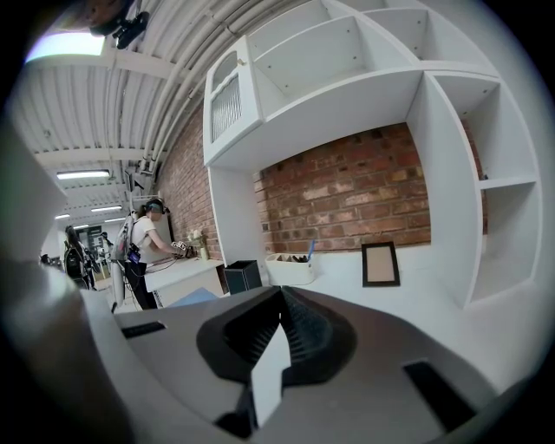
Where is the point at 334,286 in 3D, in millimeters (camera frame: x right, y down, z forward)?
(174, 207, 381)

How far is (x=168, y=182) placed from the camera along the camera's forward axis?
1.82 metres

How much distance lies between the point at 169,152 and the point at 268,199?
2.48m

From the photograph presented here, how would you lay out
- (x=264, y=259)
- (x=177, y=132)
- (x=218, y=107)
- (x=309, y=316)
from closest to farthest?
(x=309, y=316), (x=218, y=107), (x=264, y=259), (x=177, y=132)

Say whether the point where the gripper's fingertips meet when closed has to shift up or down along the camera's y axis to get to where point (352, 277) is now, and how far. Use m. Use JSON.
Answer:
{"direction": "down", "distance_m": 0.135}

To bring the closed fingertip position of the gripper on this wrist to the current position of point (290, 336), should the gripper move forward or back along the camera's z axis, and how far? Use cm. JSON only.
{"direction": "back", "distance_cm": 1.8}

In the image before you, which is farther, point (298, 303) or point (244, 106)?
point (244, 106)

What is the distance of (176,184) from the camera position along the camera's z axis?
5.064ft

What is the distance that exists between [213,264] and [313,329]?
3.661ft

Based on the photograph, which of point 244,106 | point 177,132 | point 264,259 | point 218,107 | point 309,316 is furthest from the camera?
point 177,132

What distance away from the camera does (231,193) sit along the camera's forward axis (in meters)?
0.52

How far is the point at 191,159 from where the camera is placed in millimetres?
1198

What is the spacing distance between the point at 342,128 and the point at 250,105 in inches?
11.49

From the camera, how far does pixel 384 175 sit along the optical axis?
0.39m

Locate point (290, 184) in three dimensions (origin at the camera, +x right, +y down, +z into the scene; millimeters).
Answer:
(47, -183, 612)

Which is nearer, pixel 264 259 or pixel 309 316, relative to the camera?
pixel 309 316

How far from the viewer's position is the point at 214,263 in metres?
1.01

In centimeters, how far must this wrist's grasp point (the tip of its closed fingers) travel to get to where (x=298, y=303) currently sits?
3.4

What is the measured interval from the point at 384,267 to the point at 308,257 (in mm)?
253

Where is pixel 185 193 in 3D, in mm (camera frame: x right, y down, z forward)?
(-1143, -346, 1360)

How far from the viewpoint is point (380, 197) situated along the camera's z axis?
1.360 feet

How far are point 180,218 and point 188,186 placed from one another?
0.55 metres

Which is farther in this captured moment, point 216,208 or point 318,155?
point 318,155

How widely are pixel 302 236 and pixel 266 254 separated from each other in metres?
0.21

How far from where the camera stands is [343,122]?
31.5cm

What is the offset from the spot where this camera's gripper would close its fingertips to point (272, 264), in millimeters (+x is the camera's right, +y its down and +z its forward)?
(-20, 102, 359)

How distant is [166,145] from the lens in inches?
63.13
